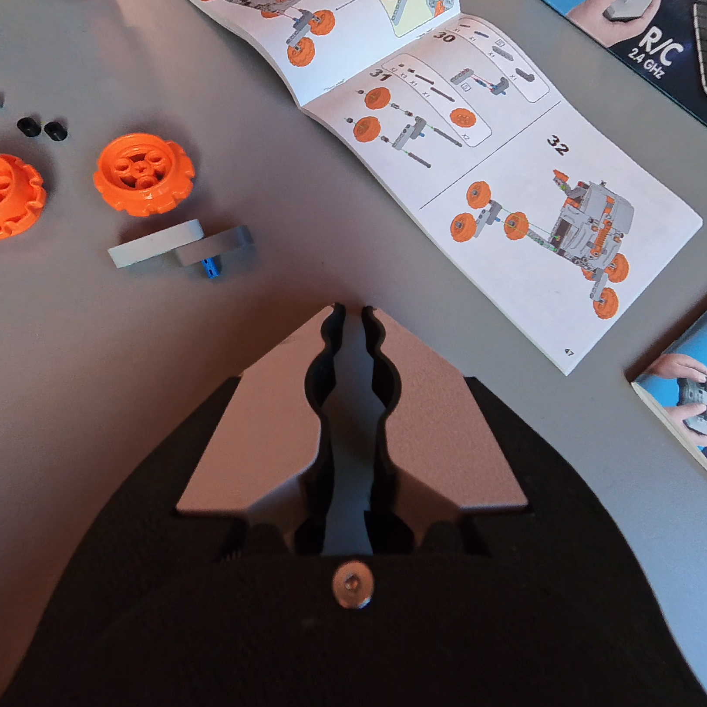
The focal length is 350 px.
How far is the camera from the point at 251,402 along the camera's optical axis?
89 mm

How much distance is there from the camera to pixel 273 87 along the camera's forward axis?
0.589 feet

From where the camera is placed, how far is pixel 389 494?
0.07 metres

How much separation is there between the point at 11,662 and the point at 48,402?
0.270ft

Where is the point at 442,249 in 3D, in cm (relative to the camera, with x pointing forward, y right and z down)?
(16.5, 4.3, -5.1)

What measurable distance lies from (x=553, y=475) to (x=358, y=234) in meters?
0.13

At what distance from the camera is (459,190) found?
6.76 inches

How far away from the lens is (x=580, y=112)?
0.634 feet

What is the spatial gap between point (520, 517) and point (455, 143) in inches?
7.07

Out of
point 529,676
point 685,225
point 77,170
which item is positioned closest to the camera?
point 529,676

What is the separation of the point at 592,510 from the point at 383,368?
5.7 cm

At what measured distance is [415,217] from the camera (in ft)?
0.55

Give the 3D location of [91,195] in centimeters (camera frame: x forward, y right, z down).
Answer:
(15.7, -11.8, -7.2)

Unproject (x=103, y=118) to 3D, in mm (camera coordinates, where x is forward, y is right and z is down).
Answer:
(167, -120, -114)

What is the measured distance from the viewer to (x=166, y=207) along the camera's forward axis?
15.1cm

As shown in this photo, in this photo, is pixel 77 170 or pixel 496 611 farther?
pixel 77 170

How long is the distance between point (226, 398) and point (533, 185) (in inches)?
7.19

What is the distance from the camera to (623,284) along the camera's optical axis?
0.555 feet

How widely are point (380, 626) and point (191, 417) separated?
60mm

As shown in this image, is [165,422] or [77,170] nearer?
[165,422]

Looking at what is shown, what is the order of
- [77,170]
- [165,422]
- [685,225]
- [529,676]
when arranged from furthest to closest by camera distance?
[685,225]
[77,170]
[165,422]
[529,676]

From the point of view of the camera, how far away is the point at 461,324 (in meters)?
0.16
